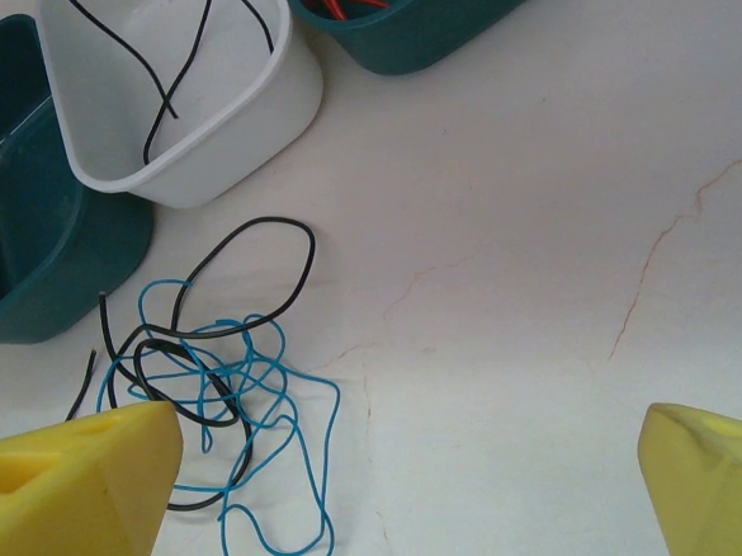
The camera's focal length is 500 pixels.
direction to move the teal bin @ <74, 239> to reach the white rectangular plastic tub @ <246, 99>, left or right: right
The answer for where the white rectangular plastic tub @ <246, 99> is vertically in the image relative to the teal bin @ <74, 239> is up.
